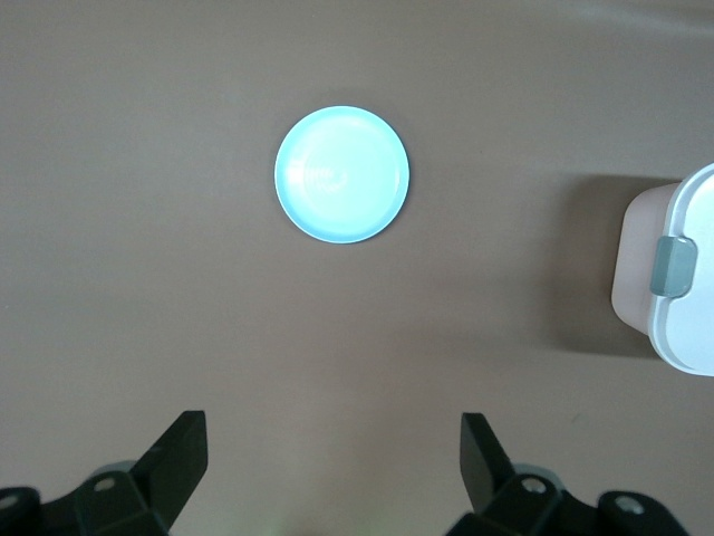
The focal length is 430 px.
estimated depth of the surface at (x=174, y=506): 12 cm
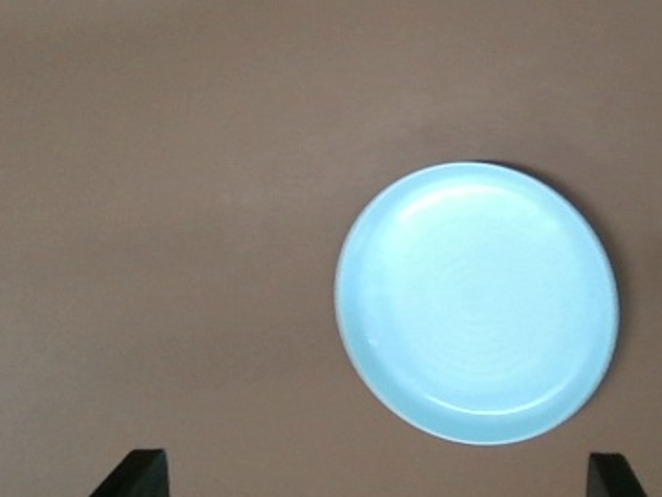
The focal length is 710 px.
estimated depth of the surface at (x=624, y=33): 40 cm
